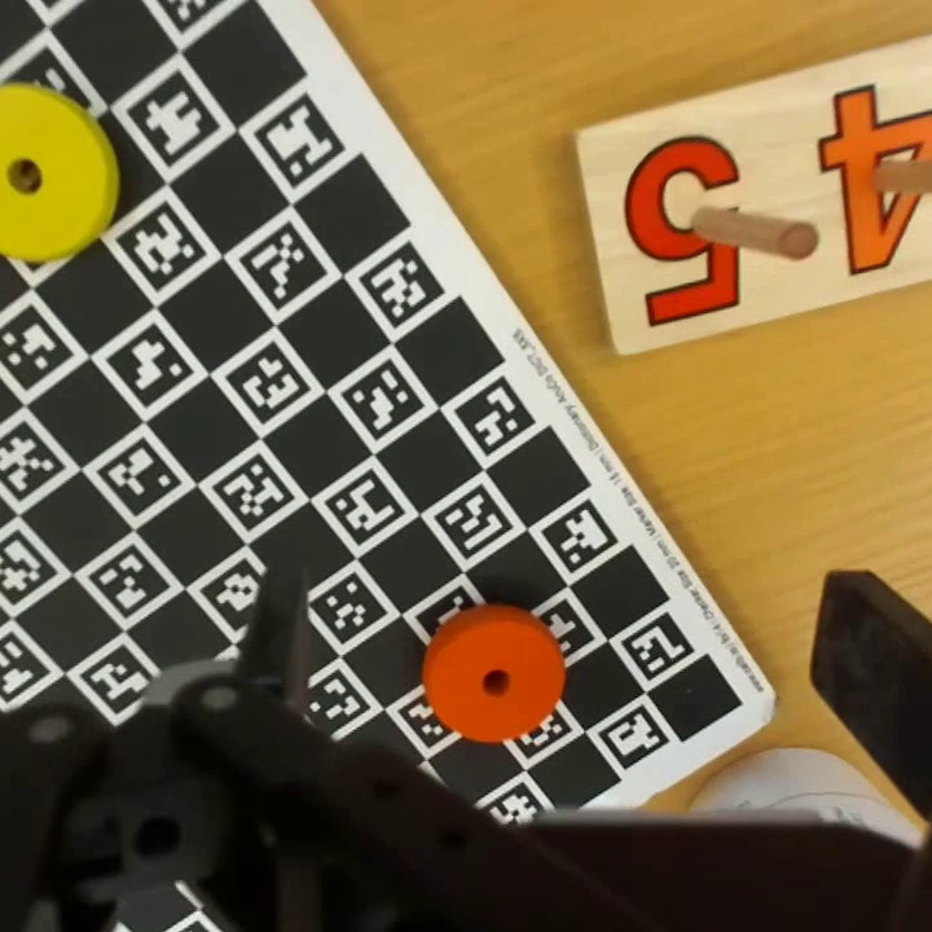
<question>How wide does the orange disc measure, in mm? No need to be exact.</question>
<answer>37 mm.</answer>
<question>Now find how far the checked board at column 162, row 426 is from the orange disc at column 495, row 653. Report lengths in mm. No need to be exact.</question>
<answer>101 mm.</answer>
